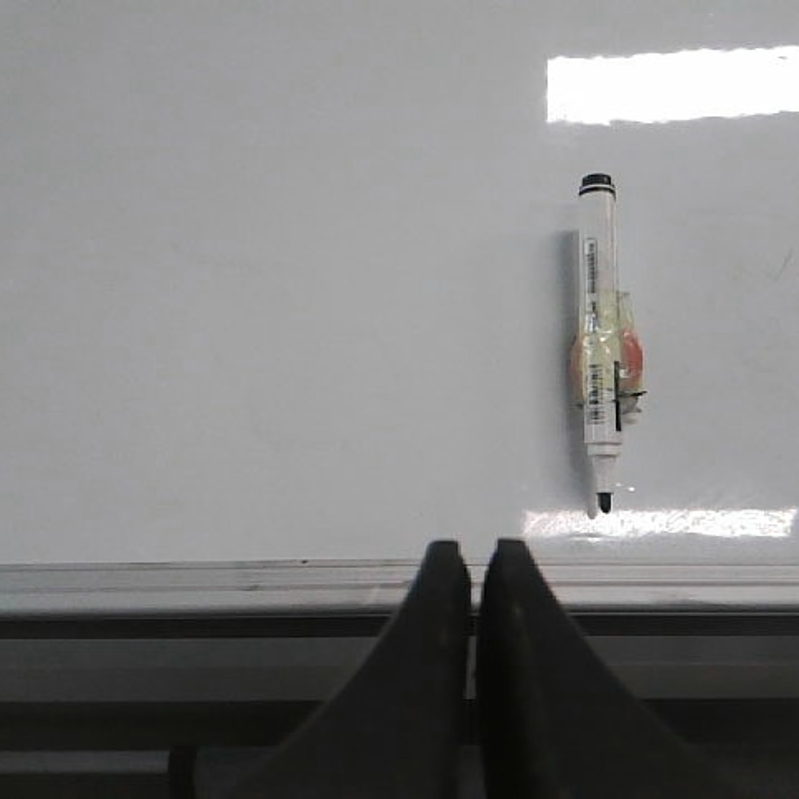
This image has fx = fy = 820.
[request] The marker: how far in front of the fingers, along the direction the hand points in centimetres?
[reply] About 21.7 cm
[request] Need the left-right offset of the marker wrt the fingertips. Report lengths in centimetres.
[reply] Right: 5.2 cm
